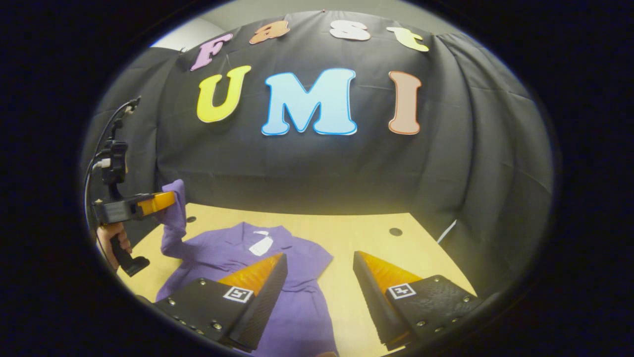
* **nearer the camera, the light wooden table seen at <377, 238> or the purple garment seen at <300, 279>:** The purple garment
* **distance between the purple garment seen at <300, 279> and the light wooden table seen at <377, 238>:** 301 mm
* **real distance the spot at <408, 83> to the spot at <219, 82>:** 815 mm
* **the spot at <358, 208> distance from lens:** 621 mm
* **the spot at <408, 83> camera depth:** 427 mm
